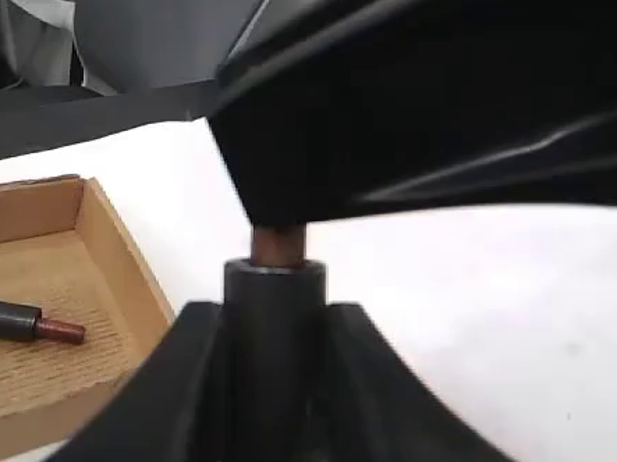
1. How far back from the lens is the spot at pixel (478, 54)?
9.3cm
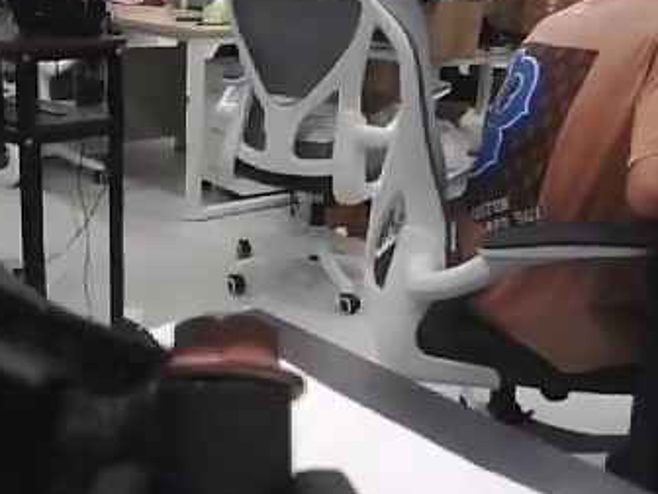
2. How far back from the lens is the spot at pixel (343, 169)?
303.6cm
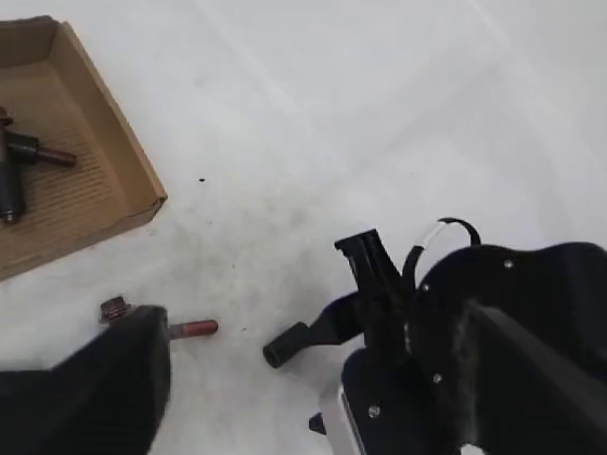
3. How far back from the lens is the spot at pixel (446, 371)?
22.9cm
